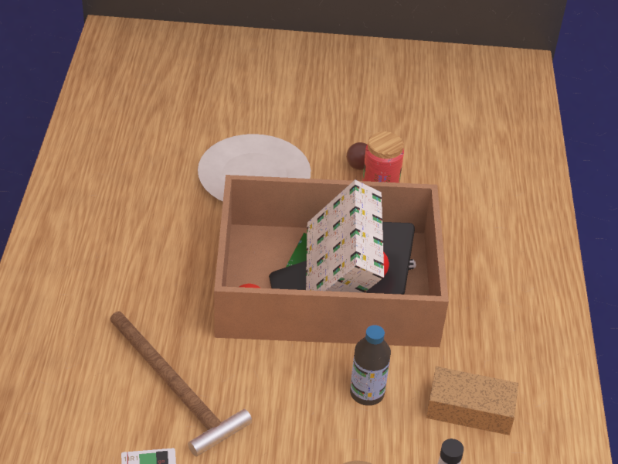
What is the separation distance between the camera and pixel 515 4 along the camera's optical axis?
2685mm

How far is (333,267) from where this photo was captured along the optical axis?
205.0 centimetres

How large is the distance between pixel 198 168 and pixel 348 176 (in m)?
0.304

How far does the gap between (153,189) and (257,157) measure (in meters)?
0.231

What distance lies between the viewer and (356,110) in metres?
2.564

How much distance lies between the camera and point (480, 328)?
212.5cm

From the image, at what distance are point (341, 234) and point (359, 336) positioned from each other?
0.181 m

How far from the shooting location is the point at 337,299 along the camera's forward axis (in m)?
2.004

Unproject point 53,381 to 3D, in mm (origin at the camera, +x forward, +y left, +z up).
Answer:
(1989, 432, -253)

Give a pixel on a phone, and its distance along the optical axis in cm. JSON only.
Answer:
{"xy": [395, 257], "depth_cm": 218.7}

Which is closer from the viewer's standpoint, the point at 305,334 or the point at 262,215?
the point at 305,334

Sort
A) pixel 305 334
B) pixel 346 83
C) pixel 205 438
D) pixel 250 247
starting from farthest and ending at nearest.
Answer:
pixel 346 83
pixel 250 247
pixel 305 334
pixel 205 438

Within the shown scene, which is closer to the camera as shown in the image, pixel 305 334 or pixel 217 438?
pixel 217 438

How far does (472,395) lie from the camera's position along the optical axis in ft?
6.397

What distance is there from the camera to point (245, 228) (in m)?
2.277

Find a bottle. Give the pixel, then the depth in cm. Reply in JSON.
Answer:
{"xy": [370, 367], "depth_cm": 191.7}

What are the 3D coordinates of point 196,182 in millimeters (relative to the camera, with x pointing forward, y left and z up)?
(2371, 227, 101)

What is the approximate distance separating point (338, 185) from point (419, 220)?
0.180 metres

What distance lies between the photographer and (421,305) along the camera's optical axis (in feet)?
6.601
